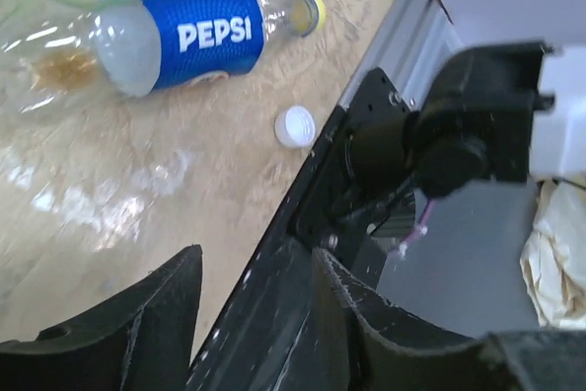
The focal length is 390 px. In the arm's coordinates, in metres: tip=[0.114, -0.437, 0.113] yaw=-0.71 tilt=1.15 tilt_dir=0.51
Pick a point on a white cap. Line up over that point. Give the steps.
White cap: at (295, 129)
Spot straight below the gripper: (155, 258)
Gap right in the image ≈ 0.097 m
Gap up in the image ≈ 0.096 m
Image right, in the arm's axes = (cos(yaw), sin(yaw)) = (cos(-0.71), sin(-0.71)) = (0.758, -0.652)
Image up, in the arm's axes = (-sin(yaw), cos(yaw)) = (0.652, 0.758)
Move = gap right × image right + gap up × image up = 0.097 × (0.758, -0.652) + 0.096 × (0.652, 0.758) = (0.136, 0.010) m
New position = tip + move = (0.114, -0.437) + (0.136, 0.010) = (0.250, -0.427) m
Distance to move = √(0.136² + 0.010²) = 0.136 m
Lined up before moving (within 0.02 m)? 0.136 ≥ 0.02, so no
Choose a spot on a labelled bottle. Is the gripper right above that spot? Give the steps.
Labelled bottle: at (60, 50)
Spot straight below the gripper: (155, 258)
Gap right in the image ≈ -0.068 m
Gap up in the image ≈ 0.082 m
Image right, in the arm's axes = (cos(yaw), sin(yaw)) = (cos(-0.71), sin(-0.71)) = (0.758, -0.652)
Image up, in the arm's axes = (-sin(yaw), cos(yaw)) = (0.652, 0.758)
Move = gap right × image right + gap up × image up = -0.068 × (0.758, -0.652) + 0.082 × (0.652, 0.758) = (0.002, 0.106) m
New position = tip + move = (0.114, -0.437) + (0.002, 0.106) = (0.116, -0.331) m
Distance to move = √(0.002² + 0.106²) = 0.106 m
Lined up (within 0.02 m)? 0.106 ≥ 0.02, so no
